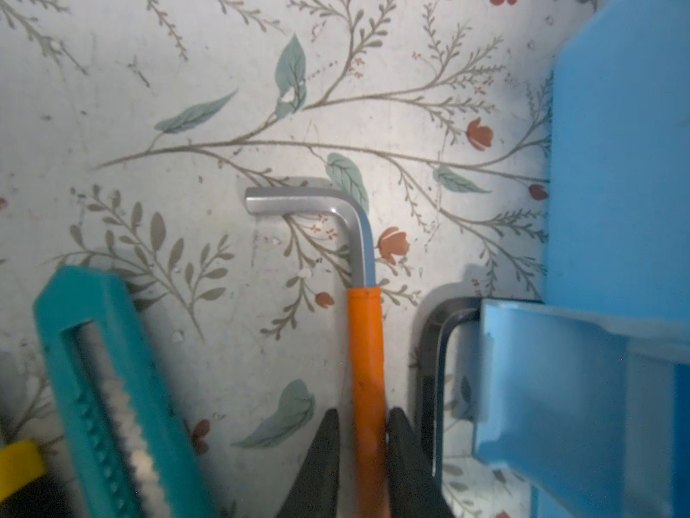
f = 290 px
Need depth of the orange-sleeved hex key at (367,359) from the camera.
3.6 in

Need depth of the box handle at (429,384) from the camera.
3.8 in

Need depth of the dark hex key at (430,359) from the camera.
3.8 in

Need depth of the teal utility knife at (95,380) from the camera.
3.7 in

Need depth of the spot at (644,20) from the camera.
2.8 in

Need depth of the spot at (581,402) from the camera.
2.8 in

